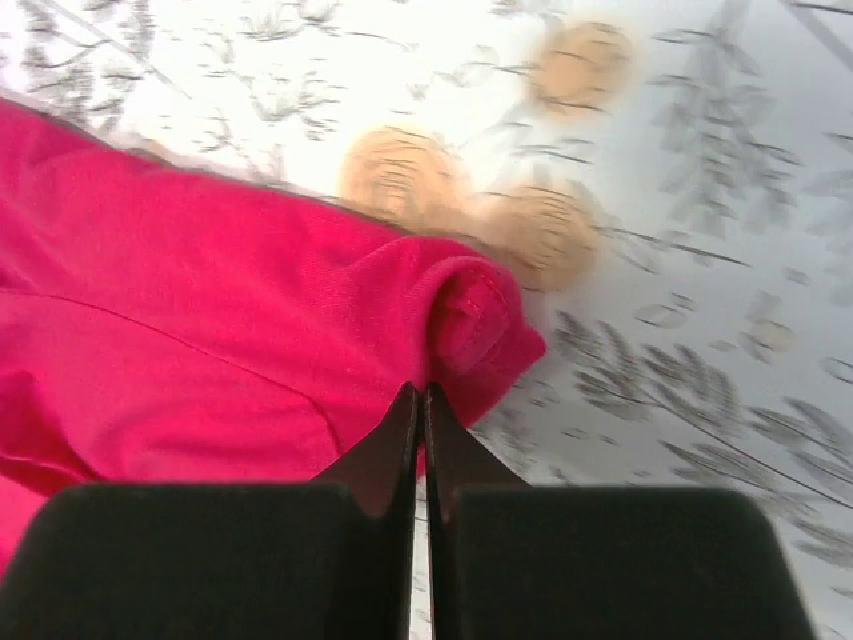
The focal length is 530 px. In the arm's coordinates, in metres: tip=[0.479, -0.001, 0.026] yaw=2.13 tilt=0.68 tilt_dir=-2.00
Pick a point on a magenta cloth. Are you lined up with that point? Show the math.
Magenta cloth: at (203, 327)
Where the gripper would land, going straight down: (437, 379)
Error right in the picture ≈ -0.084 m
Error up in the picture ≈ 0.008 m
Picture right, in the arm's axes = (cos(yaw), sin(yaw)) = (cos(2.13), sin(2.13)) = (-0.531, 0.848)
Picture up, in the arm's axes = (-sin(yaw), cos(yaw)) = (-0.848, -0.531)
Move = error right * picture right + error up * picture up = -0.084 * (-0.531, 0.848) + 0.008 * (-0.848, -0.531) = (0.038, -0.075) m
Target = tip + move = (0.479, -0.001) + (0.038, -0.075) = (0.517, -0.076) m
Length of the move = sqrt(0.038^2 + (-0.075)^2) = 0.084 m
Lined up (within 0.02 m)? 0.084 >= 0.02, so no
